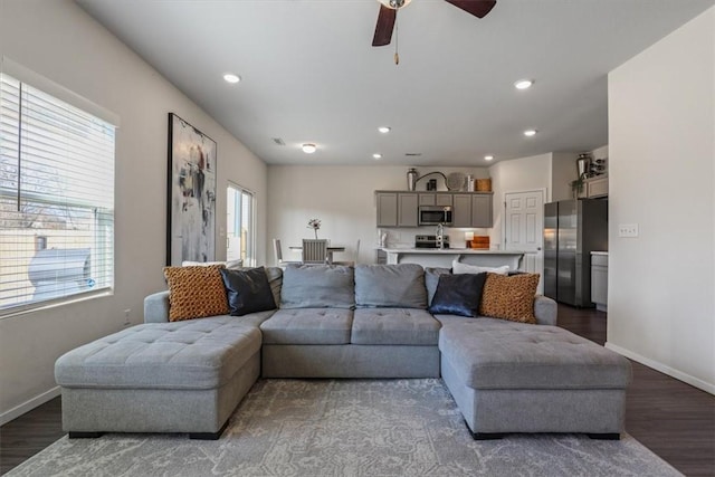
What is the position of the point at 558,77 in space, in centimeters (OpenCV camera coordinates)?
(200, -160, 329)

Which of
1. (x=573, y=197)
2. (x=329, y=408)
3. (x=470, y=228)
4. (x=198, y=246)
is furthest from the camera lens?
(x=470, y=228)

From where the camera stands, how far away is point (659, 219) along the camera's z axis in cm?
275

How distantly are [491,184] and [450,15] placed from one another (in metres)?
5.31

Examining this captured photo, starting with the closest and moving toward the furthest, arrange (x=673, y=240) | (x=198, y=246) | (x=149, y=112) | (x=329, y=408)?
(x=329, y=408)
(x=673, y=240)
(x=149, y=112)
(x=198, y=246)

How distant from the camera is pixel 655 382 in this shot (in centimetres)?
252

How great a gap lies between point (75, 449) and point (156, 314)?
976mm

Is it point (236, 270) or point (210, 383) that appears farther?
point (236, 270)

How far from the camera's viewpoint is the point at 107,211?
2.61 meters

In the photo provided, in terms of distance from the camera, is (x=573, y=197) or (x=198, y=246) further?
(x=573, y=197)

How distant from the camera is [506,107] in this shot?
4078 mm

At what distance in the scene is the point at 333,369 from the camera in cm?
247

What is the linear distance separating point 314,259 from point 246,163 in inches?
86.8

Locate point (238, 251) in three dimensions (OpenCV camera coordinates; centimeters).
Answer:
(-217, 24, 602)

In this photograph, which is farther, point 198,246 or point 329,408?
point 198,246

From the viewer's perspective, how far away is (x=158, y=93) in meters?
3.24

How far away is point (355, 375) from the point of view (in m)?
2.47

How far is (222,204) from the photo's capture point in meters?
4.85

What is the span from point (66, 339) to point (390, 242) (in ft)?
19.1

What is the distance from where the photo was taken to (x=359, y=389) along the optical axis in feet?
7.72

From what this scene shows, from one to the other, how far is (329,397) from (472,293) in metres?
1.40

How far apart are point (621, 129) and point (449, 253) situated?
226 cm

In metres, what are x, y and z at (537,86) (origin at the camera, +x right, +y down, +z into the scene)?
(1.91, -1.61, 3.50)
